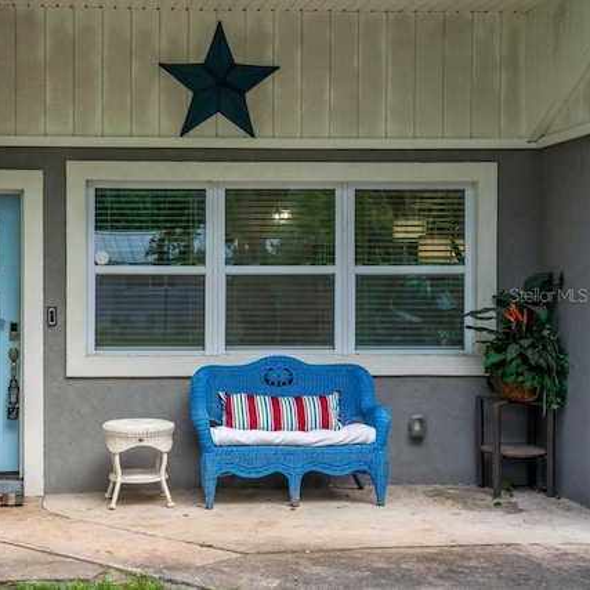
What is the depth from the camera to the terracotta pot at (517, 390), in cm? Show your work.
Opposite edges: (497, 389), (537, 396)
True span across the view ≈ 26.6 cm
Span in the image = √((537 − 497)² + (396 − 389)²) = 41 px
Focal length ≈ 1110 px
Distance from the camera = focal length × true span ÷ span in the image = 1110 × 26.6 ÷ 41 = 720.1 cm
